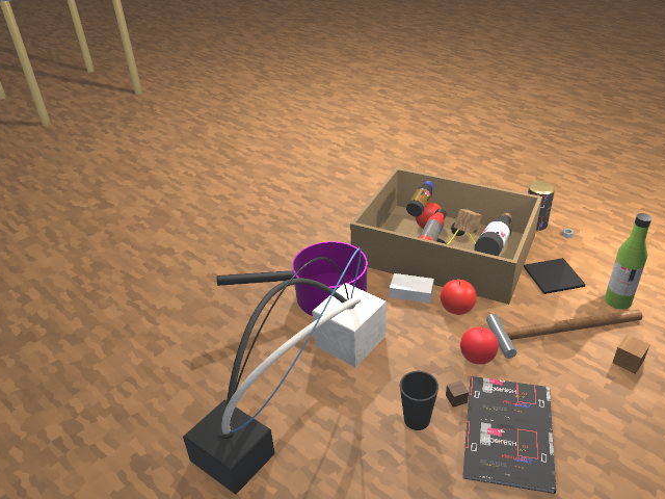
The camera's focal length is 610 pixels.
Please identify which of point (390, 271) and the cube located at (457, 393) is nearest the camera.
cube located at (457, 393)
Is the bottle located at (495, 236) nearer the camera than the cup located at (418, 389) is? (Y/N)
N
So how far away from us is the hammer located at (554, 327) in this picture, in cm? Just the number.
129
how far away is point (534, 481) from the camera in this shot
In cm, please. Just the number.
101
